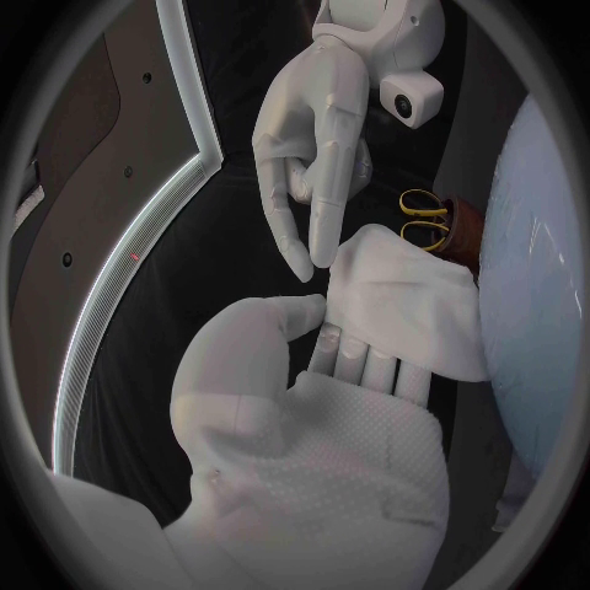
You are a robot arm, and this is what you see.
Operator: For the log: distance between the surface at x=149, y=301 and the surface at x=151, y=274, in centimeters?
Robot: roughly 18.0 cm
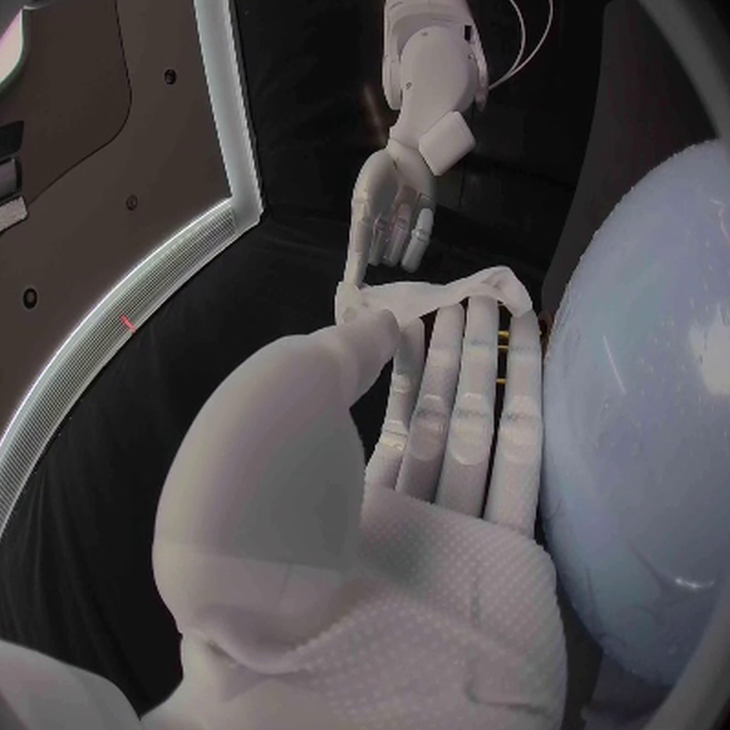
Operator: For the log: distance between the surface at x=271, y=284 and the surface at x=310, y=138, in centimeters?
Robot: roughly 67.4 cm
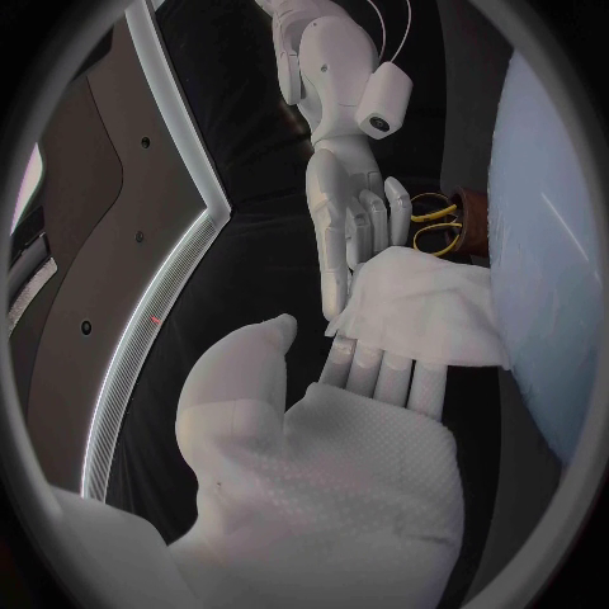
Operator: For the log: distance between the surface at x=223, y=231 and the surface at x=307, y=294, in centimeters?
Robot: roughly 107.3 cm
